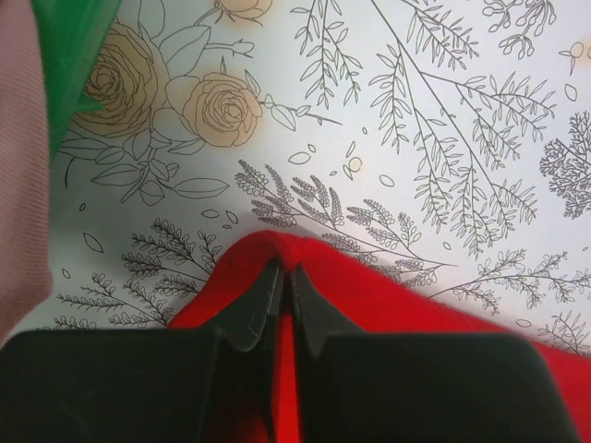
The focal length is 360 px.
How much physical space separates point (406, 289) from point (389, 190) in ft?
0.169

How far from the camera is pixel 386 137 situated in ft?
0.485

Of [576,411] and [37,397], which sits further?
[576,411]

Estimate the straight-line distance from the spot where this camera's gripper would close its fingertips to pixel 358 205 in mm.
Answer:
42

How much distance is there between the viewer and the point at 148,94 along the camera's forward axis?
12.7 centimetres

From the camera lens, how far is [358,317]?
0.173 metres

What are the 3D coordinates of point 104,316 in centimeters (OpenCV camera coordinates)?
(-7.8, 3.9, 15.3)

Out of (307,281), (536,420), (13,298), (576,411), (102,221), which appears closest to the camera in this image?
(536,420)

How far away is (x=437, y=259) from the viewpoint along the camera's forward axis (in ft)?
0.568

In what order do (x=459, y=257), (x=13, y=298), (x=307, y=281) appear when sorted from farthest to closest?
1. (x=459, y=257)
2. (x=307, y=281)
3. (x=13, y=298)

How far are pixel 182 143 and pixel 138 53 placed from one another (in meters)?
0.033

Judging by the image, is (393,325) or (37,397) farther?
(393,325)

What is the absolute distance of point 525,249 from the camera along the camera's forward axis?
18.0cm

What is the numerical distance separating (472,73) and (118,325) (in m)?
0.182

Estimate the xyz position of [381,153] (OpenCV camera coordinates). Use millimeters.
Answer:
(39, -30, 150)

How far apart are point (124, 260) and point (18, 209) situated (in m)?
0.087

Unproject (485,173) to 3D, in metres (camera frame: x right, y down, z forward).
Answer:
(0.089, -0.023, 0.161)

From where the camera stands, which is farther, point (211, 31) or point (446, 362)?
point (211, 31)

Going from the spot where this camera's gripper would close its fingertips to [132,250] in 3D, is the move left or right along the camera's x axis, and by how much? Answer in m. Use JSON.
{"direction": "left", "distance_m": 0.062}

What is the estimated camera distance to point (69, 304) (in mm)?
149

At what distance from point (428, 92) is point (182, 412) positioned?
14.9 centimetres

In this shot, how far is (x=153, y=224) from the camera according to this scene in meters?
0.144

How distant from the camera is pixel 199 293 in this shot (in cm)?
15.7

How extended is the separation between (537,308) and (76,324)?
9.09 inches

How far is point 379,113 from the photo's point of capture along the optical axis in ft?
0.473

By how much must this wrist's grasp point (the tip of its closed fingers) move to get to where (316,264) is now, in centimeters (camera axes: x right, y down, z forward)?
(1.4, -0.1, 1.0)

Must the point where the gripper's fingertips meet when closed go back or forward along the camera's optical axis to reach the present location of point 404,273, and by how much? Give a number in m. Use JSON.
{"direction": "forward", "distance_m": 0.023}
